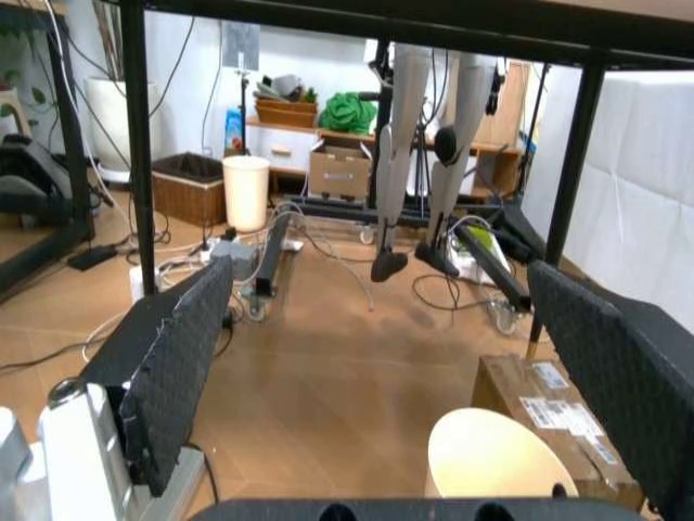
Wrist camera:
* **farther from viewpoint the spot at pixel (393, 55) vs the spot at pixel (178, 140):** the spot at pixel (178, 140)
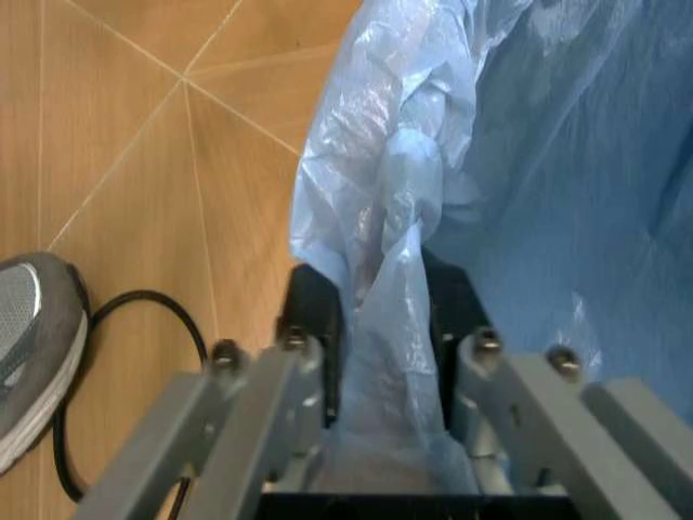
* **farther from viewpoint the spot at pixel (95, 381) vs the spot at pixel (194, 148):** the spot at pixel (194, 148)
